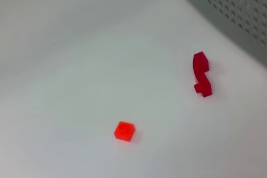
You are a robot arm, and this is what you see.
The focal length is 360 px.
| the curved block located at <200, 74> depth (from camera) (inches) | 14 |
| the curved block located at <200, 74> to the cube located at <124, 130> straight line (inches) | 4 |
